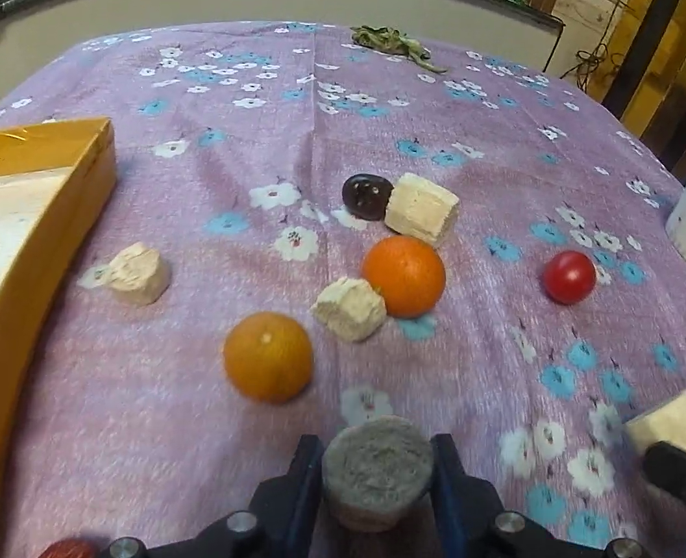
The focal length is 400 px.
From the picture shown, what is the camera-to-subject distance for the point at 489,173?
0.274m

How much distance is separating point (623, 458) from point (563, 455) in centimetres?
3.8

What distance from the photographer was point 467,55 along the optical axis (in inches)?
21.54

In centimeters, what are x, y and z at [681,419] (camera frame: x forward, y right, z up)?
(10.5, 12.9, -4.8)

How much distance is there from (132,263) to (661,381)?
11.11 inches

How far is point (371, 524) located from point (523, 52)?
1.488 meters

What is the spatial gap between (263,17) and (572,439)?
127.3 centimetres

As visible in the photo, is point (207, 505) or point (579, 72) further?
point (579, 72)

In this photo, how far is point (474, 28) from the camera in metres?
1.076

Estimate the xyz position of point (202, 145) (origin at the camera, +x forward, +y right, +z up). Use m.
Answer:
(0.246, -0.094, 0.091)

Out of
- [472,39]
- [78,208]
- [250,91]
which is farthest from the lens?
[472,39]

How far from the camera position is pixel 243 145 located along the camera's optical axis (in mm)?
246

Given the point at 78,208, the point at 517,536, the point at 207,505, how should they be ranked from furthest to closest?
the point at 78,208
the point at 207,505
the point at 517,536

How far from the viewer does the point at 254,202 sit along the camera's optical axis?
195 millimetres

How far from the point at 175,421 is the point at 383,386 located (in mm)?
80

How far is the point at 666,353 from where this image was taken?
0.609ft

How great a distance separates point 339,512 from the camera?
0.096 meters

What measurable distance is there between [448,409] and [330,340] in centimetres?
5.5

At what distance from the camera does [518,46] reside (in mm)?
1115

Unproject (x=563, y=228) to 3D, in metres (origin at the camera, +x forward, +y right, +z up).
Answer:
(0.247, 0.152, 0.040)

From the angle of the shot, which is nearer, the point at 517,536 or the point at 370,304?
the point at 517,536

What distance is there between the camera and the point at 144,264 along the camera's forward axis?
0.158 meters

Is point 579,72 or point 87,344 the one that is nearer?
point 87,344
